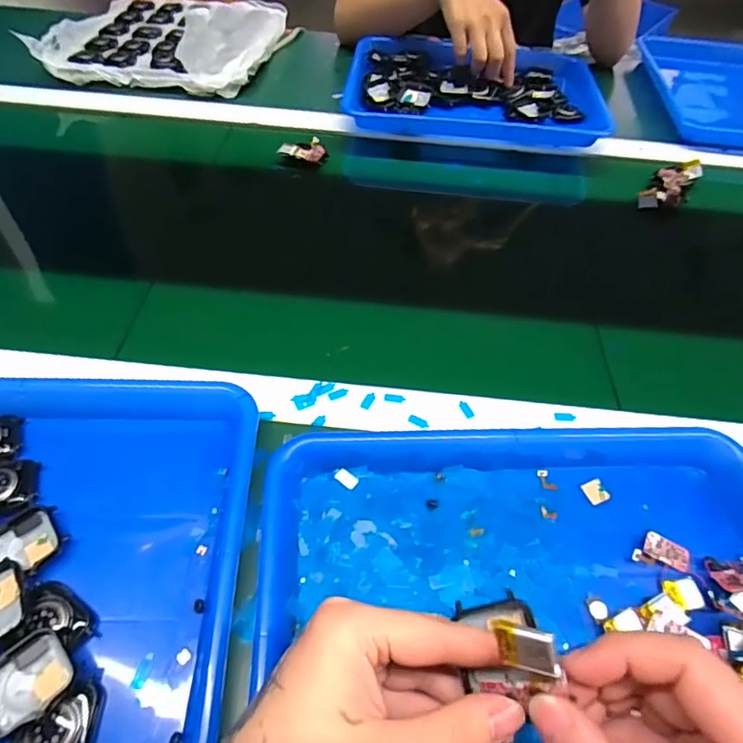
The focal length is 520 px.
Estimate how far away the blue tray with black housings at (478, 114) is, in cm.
70.9
